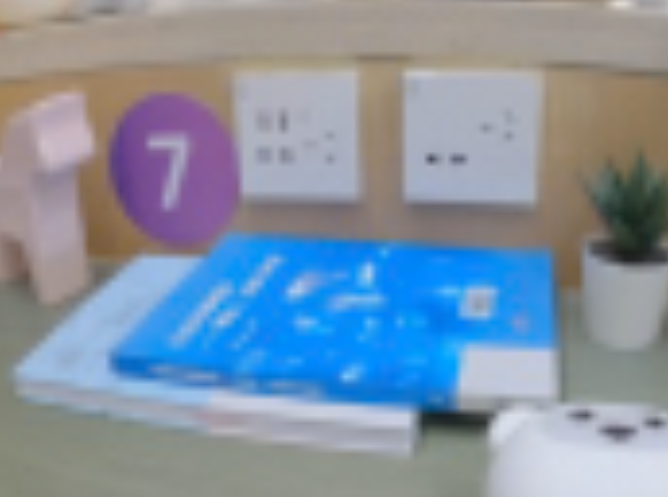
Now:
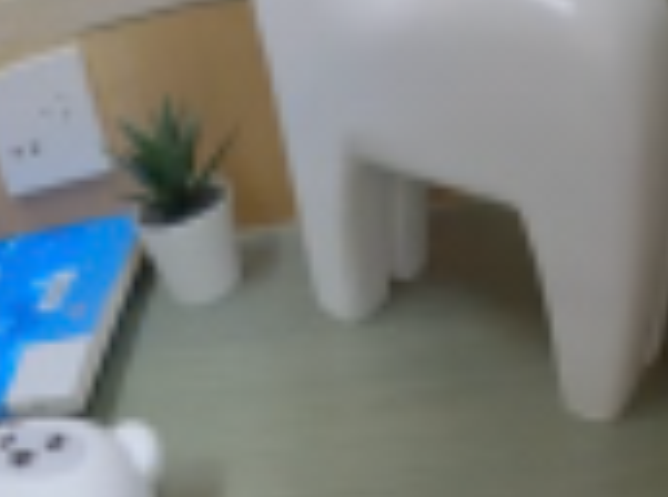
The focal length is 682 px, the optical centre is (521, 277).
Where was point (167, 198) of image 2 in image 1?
[630, 243]
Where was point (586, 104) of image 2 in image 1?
out of view
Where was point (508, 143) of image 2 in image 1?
out of view
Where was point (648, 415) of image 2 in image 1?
out of view
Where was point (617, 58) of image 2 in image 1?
out of view
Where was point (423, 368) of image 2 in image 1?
out of view
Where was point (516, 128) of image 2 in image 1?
out of view
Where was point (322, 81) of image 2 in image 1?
out of view
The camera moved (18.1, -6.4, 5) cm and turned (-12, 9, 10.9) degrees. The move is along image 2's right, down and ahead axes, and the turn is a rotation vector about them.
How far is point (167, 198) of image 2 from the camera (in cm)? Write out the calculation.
Match in image 1: (630, 243)
Lens distortion: too large to triangulate
Depth by eye ≈ 33.5 cm
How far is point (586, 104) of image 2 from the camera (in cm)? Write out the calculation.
Match in image 1: out of view, so can't triangulate
Depth by eye ≈ 20.5 cm
